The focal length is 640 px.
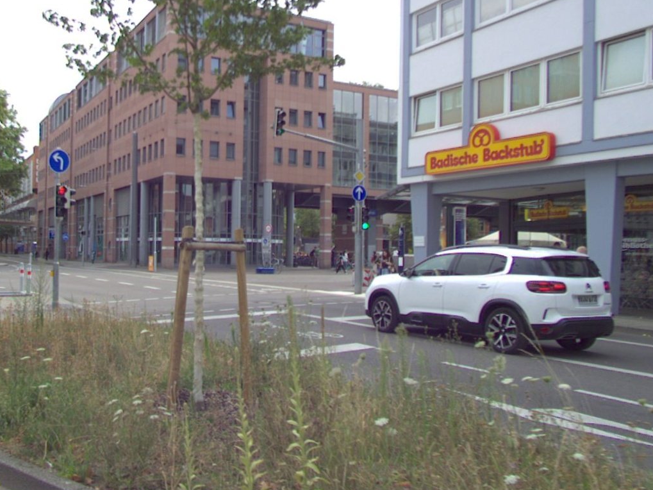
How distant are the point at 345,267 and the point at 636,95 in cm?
3184

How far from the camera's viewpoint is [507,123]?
19509 millimetres

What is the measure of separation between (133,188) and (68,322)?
39839 millimetres

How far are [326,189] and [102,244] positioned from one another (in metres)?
24.0

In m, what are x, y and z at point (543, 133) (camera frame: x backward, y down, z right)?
(-18.28, -2.88, 5.55)

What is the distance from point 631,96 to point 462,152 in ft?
16.1

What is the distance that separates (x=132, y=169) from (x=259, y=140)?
1137 centimetres

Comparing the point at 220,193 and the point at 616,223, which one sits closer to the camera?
the point at 616,223

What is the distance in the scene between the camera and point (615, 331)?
9.60 metres

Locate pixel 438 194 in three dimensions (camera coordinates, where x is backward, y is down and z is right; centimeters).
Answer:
(-2253, -166, 361)

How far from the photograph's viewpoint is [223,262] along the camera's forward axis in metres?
49.5

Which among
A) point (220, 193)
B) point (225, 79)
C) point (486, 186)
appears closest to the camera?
point (225, 79)

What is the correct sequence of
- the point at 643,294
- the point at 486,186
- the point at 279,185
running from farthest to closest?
the point at 279,185
the point at 486,186
the point at 643,294

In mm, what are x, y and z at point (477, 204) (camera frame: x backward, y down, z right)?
(-26737, -1574, 5740)

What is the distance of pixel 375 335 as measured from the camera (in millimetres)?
12034

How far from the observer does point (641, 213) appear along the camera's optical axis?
20.0 metres

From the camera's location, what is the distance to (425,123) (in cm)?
2256

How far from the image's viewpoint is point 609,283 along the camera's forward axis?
9.63 meters

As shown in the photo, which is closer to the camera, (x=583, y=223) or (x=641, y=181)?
(x=641, y=181)

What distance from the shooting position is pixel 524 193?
23019 mm

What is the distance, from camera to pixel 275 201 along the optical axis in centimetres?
5350

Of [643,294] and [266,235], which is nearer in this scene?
[643,294]

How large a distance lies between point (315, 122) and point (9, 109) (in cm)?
3390
